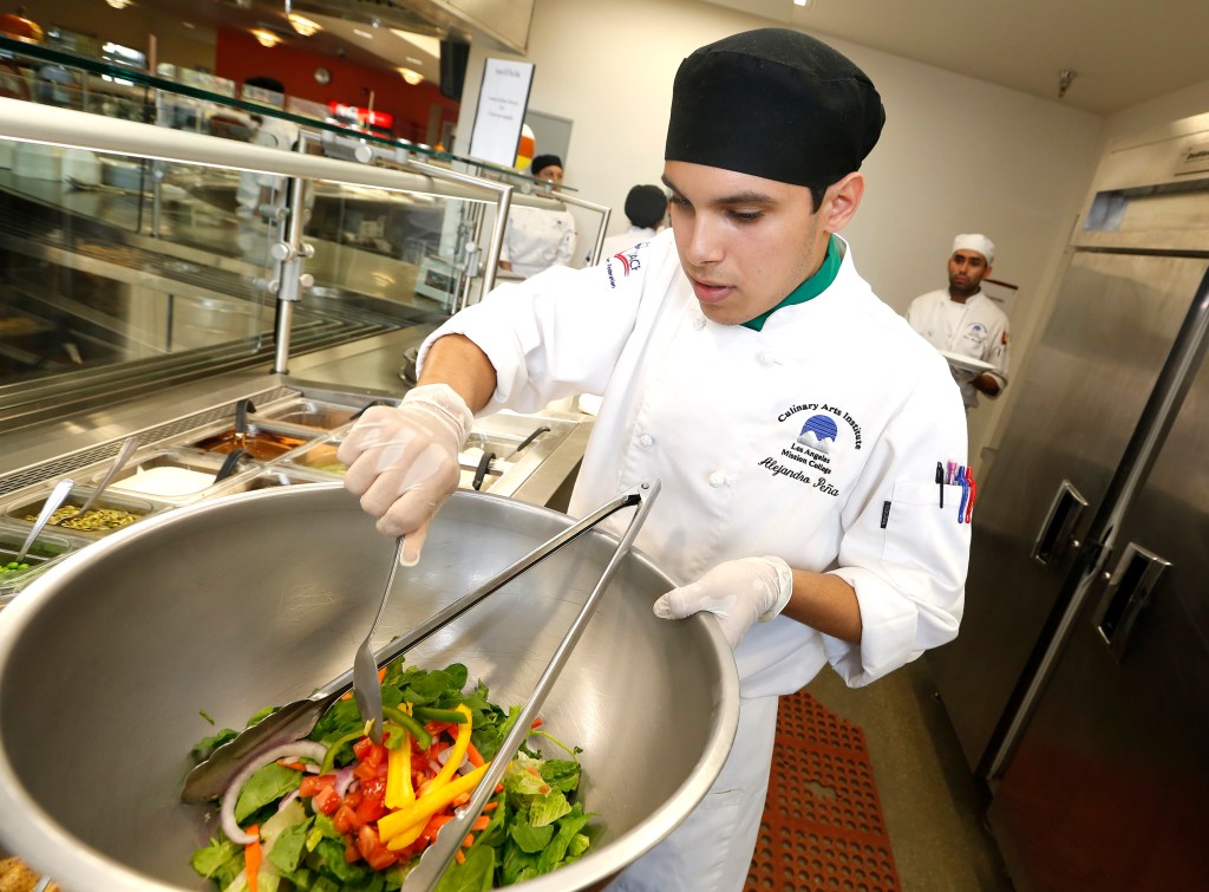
Set the gripper width for the white latex glove @ (406, 461): how wide is it?

0.092 m

Whats the length of the stainless steel tongs

0.397 m

